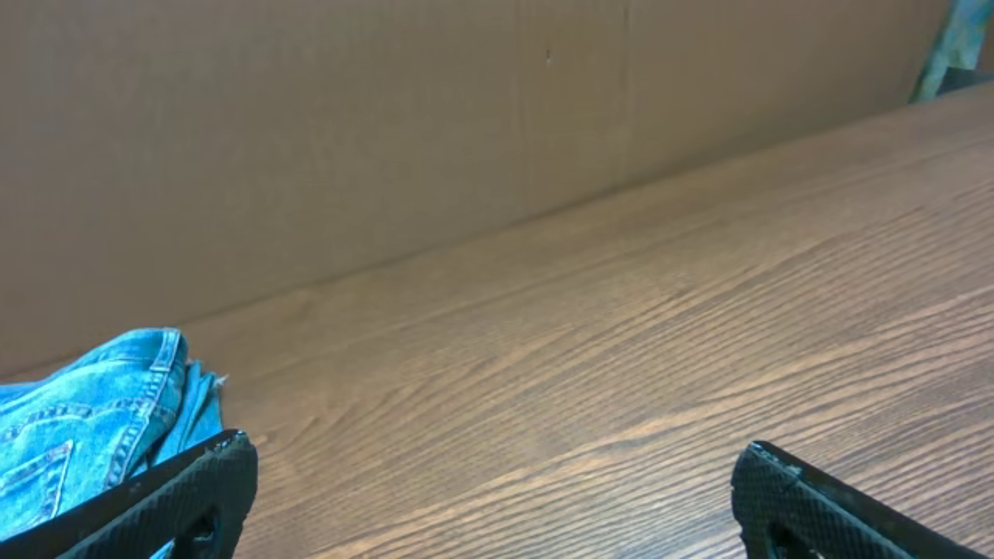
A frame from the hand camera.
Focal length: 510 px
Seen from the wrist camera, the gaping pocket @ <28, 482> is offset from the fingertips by 29.3 cm left.
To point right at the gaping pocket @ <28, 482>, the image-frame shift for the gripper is down.
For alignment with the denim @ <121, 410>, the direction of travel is left.
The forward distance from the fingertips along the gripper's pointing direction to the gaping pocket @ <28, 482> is 15.4 cm.
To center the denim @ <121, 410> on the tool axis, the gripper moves 25.7 cm left and 15.8 cm down.
